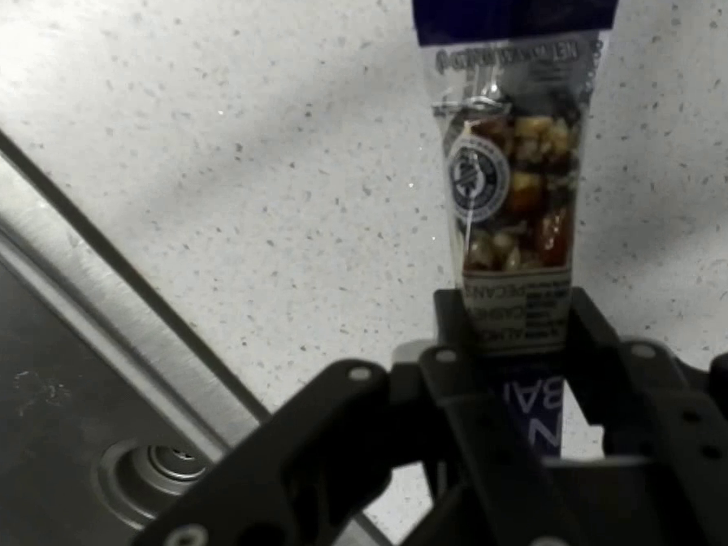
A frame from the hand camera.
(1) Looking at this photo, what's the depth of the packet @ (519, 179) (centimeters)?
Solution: around 13.2 cm
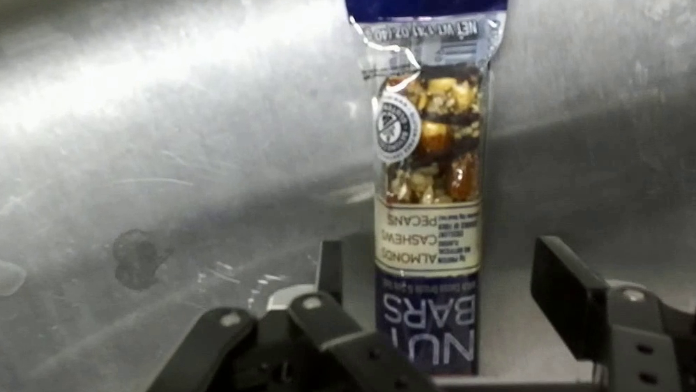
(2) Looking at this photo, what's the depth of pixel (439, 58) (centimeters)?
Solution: around 15.1 cm
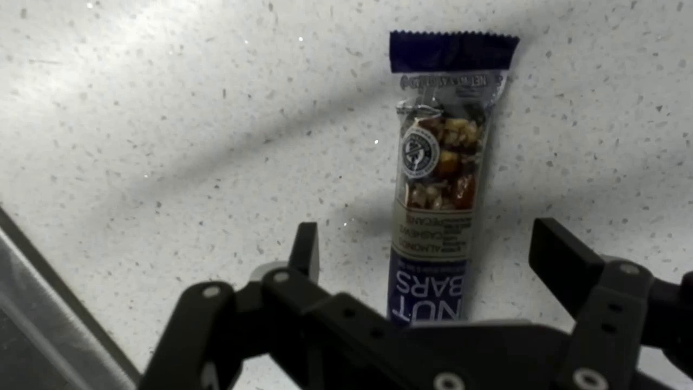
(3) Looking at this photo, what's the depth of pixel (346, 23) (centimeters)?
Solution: around 15.5 cm
